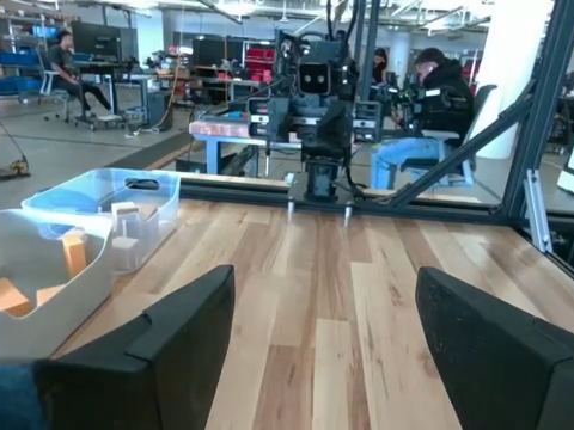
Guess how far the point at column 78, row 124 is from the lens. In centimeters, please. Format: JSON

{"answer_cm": 548.4}

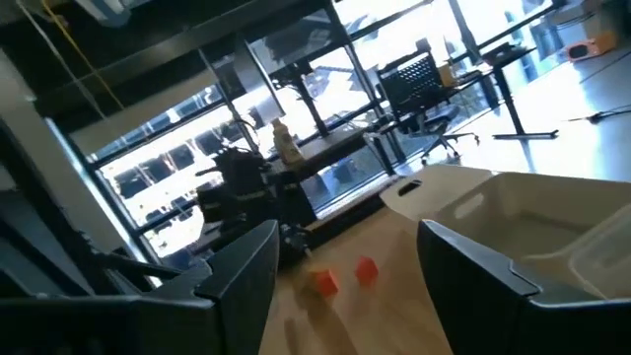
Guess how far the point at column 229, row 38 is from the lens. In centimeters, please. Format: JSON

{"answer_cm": 323.7}

